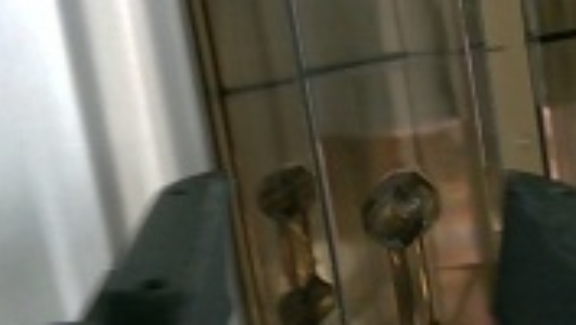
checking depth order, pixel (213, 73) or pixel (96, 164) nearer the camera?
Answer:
Pixel (96, 164).
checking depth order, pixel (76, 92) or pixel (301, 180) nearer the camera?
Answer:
Pixel (76, 92).
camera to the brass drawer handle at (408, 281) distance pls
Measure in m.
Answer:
0.141 m.
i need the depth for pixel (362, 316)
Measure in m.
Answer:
0.150 m.
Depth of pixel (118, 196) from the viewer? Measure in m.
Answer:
0.134 m.
